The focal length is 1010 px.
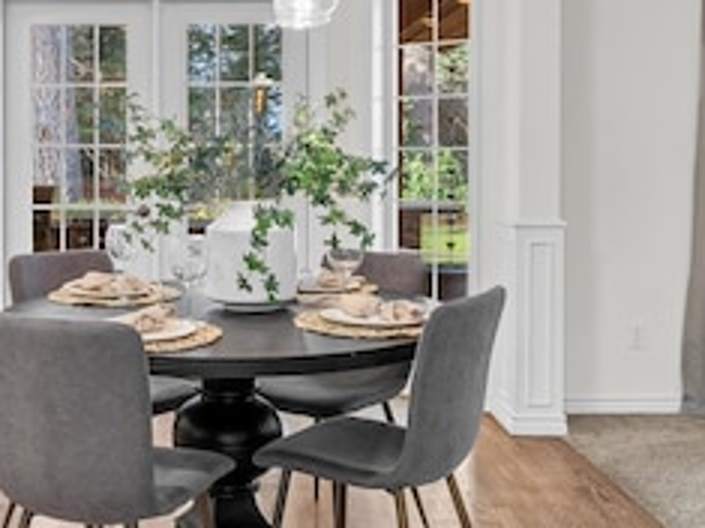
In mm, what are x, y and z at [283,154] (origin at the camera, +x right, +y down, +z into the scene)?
(-185, -290, 2629)

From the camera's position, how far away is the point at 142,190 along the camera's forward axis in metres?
2.59

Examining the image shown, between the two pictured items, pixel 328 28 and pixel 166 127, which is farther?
pixel 328 28

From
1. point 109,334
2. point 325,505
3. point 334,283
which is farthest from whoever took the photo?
point 325,505

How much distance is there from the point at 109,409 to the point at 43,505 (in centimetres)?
29

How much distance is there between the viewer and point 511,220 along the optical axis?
14.7ft

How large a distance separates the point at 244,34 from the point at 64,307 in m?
2.77

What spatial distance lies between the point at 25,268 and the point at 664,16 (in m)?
3.09

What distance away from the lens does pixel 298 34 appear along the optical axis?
16.8ft

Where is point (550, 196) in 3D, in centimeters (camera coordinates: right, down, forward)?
(84, -30, 444)

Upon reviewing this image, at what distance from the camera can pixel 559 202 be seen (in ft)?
14.9

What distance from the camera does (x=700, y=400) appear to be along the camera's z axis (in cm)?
484

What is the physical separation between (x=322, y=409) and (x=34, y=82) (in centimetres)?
299

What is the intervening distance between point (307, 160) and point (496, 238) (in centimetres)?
226

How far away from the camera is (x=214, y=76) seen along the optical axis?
5.15 m

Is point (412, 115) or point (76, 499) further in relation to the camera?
point (412, 115)

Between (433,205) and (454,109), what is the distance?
0.48 metres

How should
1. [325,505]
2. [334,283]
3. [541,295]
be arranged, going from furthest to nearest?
[541,295]
[325,505]
[334,283]

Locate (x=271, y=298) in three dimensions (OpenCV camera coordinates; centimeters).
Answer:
(-22, 9, 272)

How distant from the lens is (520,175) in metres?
4.41

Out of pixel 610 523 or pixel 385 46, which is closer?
pixel 610 523

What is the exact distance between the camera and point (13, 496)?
7.10 ft

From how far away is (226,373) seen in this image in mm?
2162
